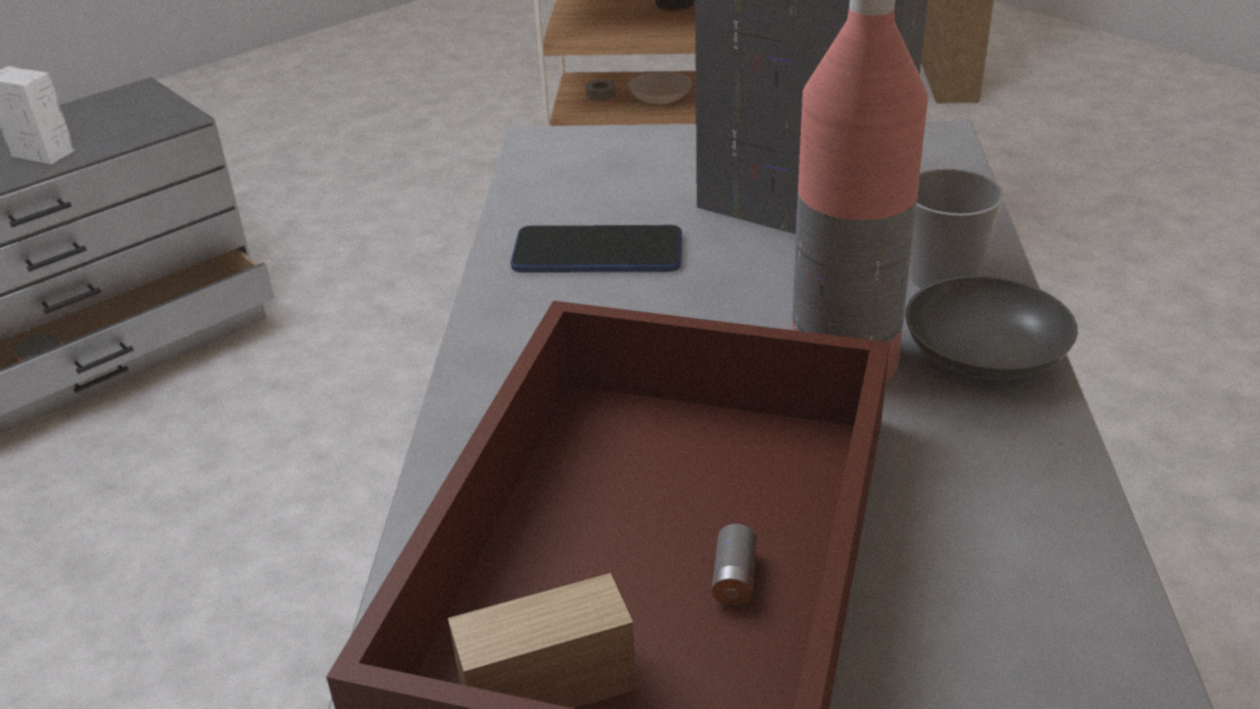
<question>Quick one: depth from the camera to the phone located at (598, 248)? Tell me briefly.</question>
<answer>Around 113.9 cm.</answer>
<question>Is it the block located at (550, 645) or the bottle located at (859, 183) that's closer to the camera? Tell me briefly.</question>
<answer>Going with the block.</answer>
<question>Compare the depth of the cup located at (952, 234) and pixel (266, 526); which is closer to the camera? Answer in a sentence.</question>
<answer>It looks like the cup located at (952, 234) is nearer.</answer>
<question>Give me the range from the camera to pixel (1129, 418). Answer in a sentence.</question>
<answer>That's 224.6 cm.</answer>
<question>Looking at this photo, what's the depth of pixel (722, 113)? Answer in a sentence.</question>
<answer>Its depth is about 113.7 cm.</answer>
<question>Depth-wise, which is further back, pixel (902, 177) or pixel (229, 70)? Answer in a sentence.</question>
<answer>I think pixel (229, 70).</answer>
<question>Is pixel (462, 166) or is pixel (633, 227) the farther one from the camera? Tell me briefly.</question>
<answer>Farther: pixel (462, 166)</answer>
